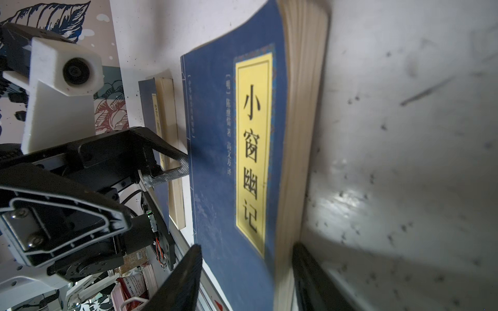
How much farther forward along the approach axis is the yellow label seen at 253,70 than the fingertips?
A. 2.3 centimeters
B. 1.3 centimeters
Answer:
A
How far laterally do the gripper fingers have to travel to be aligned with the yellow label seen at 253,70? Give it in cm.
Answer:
0.4 centimeters right
